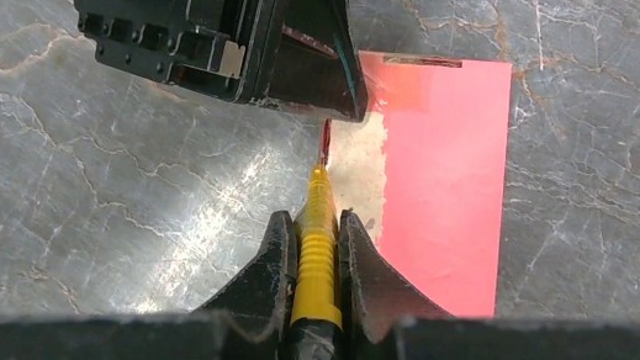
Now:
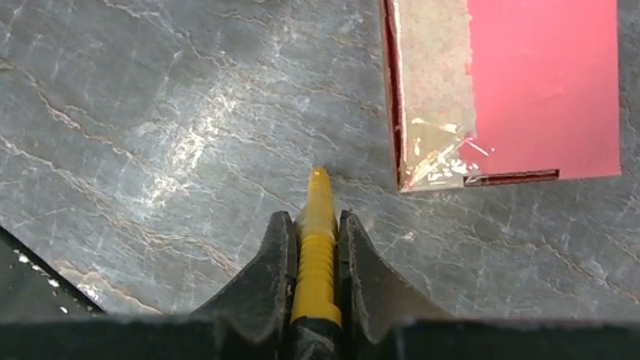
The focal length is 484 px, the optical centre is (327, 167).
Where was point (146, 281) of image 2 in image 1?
out of view
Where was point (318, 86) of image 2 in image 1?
hidden
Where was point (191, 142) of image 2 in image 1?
hidden
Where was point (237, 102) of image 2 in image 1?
hidden
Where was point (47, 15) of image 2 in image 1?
[83, 233]
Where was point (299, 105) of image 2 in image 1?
hidden
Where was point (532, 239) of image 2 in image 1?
out of view
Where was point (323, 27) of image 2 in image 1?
hidden
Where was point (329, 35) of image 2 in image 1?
hidden
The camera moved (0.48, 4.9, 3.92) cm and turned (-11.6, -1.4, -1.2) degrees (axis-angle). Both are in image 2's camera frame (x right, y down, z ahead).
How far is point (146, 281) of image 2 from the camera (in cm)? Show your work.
Same point in image 1: out of view, so can't triangulate
Depth ≈ 22.8 cm
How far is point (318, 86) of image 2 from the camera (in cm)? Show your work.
Same point in image 1: hidden, so can't triangulate
Depth ≈ 20.7 cm
